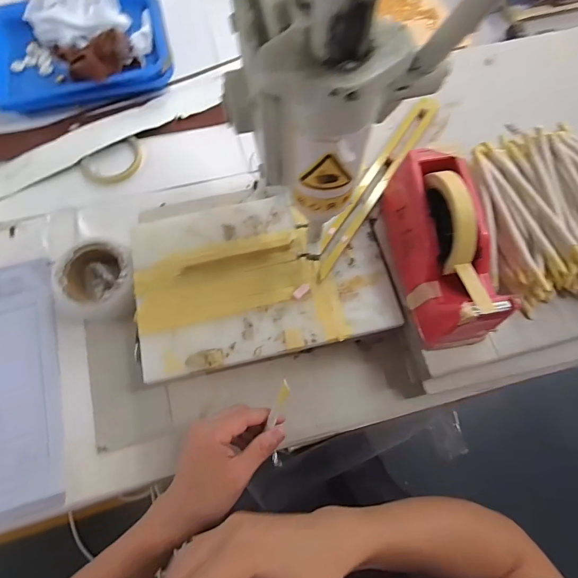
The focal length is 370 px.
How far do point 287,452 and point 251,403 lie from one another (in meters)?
0.17

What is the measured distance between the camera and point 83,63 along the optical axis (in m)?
0.55

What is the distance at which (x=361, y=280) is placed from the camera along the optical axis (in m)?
0.45

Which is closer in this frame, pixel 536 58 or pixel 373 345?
pixel 373 345

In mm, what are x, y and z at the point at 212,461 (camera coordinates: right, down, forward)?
(-72, 162, 351)

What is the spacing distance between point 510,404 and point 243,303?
1015mm

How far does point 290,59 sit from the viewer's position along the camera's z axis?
200 millimetres

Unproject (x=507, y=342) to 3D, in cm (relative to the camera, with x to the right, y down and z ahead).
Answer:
(24.5, 6.0, 41.9)

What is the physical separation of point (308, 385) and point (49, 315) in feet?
1.15

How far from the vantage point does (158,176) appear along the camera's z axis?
56.3 centimetres

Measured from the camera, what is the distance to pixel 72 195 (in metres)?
0.55

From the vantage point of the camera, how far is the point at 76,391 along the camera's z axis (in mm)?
462

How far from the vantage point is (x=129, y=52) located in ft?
1.87

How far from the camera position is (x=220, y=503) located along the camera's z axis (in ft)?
1.11

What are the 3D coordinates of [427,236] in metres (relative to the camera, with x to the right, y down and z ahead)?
(0.139, -0.053, 0.376)

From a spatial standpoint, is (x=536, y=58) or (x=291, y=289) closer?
(x=291, y=289)

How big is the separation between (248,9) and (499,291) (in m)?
0.38

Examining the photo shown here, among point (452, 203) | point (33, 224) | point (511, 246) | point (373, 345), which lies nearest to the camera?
point (452, 203)

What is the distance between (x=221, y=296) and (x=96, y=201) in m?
0.27

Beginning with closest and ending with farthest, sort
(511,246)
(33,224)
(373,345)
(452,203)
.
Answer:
(452,203) → (511,246) → (373,345) → (33,224)

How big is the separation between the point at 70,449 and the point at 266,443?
0.24m

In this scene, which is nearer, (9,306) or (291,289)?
(291,289)

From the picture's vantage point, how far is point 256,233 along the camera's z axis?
1.532 feet
